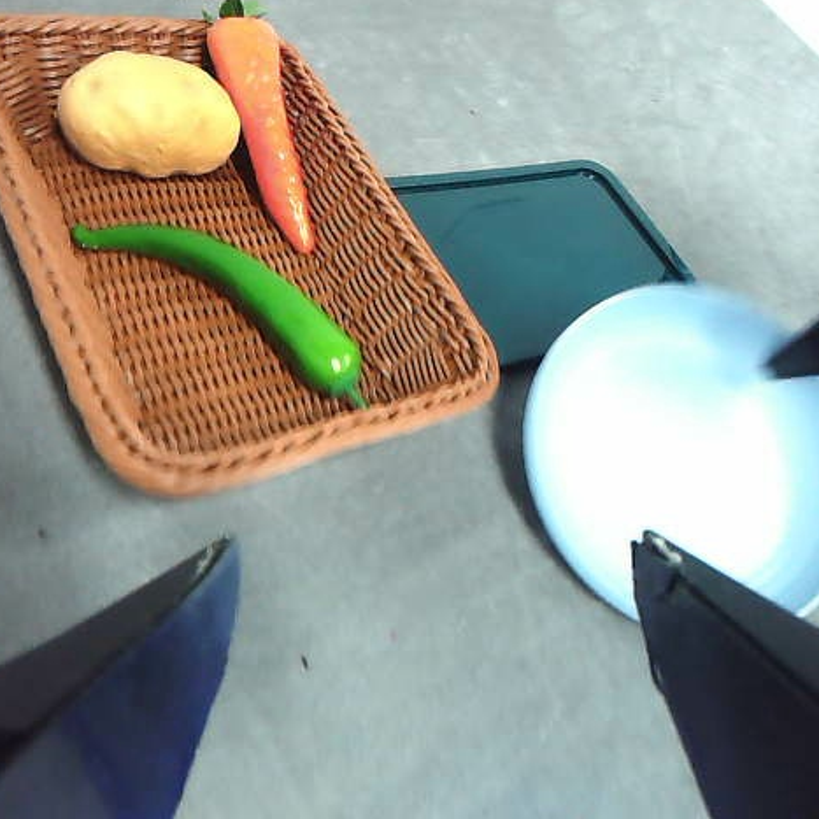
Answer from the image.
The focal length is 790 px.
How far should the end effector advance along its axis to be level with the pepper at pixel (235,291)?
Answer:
29.3 centimeters
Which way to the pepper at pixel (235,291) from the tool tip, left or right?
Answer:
Left
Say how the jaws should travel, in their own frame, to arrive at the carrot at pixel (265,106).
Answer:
Left: 9.9 centimeters, then up: 6.9 centimeters, then forward: 36.8 centimeters
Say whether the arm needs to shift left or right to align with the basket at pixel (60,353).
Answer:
Left
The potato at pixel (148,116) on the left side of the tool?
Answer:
Yes
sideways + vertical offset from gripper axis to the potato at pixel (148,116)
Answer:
Left: 15.1 centimeters, then up: 6.4 centimeters
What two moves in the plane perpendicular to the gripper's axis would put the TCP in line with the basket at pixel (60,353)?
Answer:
Left: 15.1 centimeters, then down: 2.3 centimeters
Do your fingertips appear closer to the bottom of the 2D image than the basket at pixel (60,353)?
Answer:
Yes
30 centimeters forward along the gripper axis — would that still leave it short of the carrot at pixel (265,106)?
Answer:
Yes
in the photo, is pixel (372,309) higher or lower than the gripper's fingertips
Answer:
Higher
